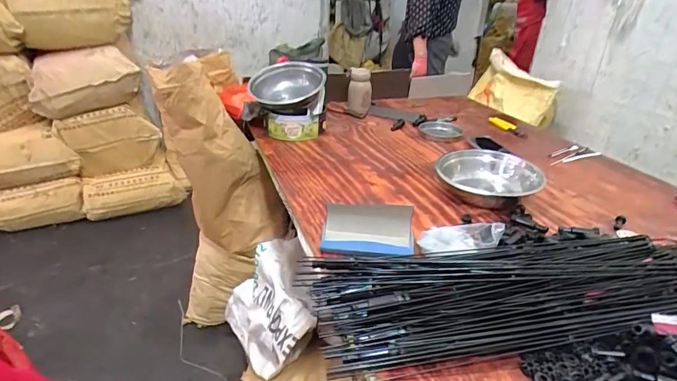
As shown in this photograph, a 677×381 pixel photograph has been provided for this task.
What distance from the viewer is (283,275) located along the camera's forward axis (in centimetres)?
107.7

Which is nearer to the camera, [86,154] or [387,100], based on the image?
[387,100]

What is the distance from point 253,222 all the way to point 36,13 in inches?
67.52

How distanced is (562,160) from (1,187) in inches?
105.43

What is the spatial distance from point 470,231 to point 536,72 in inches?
74.18

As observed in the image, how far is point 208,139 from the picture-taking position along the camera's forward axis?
1.24m

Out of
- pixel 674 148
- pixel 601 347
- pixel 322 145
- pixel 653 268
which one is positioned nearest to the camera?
pixel 601 347

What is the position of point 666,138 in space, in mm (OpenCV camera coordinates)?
(1402, -222, 1724)

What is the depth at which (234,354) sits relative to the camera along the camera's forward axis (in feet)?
5.17

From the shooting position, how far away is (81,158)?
2328 mm

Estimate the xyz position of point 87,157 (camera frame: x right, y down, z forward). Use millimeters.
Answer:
(-1474, -193, 2366)

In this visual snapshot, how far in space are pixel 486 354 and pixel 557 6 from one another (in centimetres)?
195.1

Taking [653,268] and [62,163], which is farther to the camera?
[62,163]

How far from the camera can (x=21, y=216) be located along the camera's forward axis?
7.335ft

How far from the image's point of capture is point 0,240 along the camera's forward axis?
84.55 inches

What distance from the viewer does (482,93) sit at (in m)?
2.24

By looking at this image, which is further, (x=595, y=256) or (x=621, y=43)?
(x=621, y=43)

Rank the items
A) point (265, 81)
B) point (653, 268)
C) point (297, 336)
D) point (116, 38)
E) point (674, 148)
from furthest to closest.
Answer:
point (116, 38) > point (674, 148) > point (265, 81) > point (297, 336) > point (653, 268)

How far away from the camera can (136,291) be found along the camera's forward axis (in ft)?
5.88

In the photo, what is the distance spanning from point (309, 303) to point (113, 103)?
1.92m

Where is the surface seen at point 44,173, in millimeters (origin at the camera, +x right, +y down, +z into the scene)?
(-1640, -92, 2246)

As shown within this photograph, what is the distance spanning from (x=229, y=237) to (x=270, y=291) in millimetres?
384

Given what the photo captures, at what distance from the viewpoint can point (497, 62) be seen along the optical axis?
2020mm
